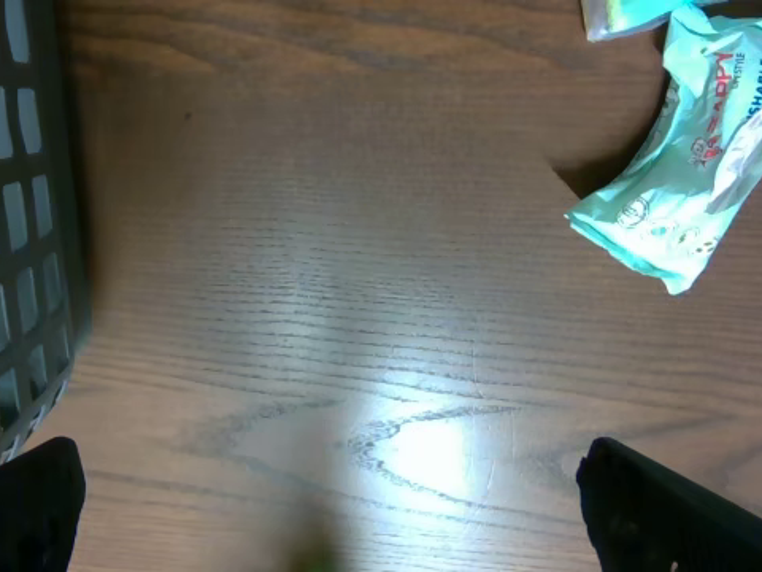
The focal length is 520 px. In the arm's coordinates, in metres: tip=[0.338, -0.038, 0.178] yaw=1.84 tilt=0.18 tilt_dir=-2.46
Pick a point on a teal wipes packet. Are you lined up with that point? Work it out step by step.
Teal wipes packet: pixel (746, 65)
Going straight down, the gripper lands at: (351, 247)
Gap right in the picture ≈ 0.153 m
Gap up in the picture ≈ 0.085 m
Picture right, in the arm's axes = (cos(yaw), sin(yaw)) = (cos(1.84), sin(1.84)) = (-0.266, 0.964)
Picture up, in the arm's axes = (-sin(yaw), cos(yaw)) = (-0.964, -0.266)
Move = gap right × picture right + gap up × picture up = 0.153 × (-0.266, 0.964) + 0.085 × (-0.964, -0.266) = (-0.123, 0.125) m
Goal = tip + move = (0.338, -0.038) + (-0.123, 0.125) = (0.215, 0.087) m
Length of the move = √((-0.123)² + 0.125²) = 0.175 m
Lined up (within 0.02 m)? 0.175 ≥ 0.02, so no
